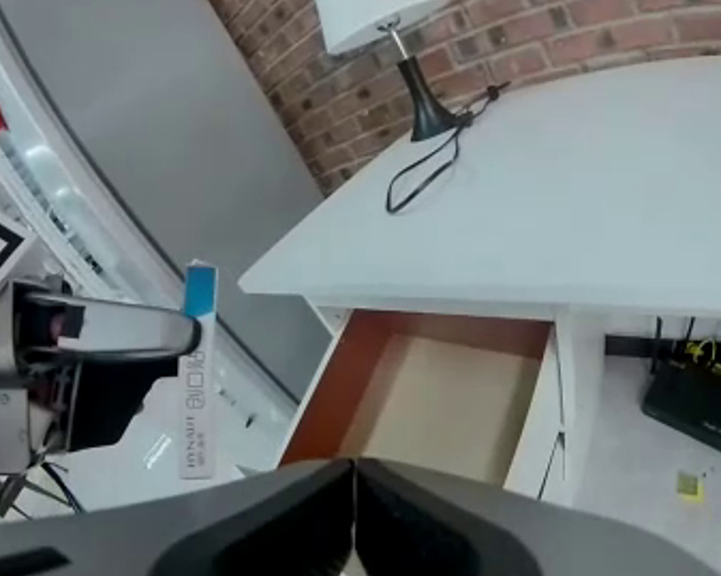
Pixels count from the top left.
(1) Point to a wooden drawer, then give the depth in cm.
Solution: column 443, row 397, 42.0 centimeters
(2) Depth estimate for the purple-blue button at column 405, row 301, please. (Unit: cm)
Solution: no purple-blue button visible
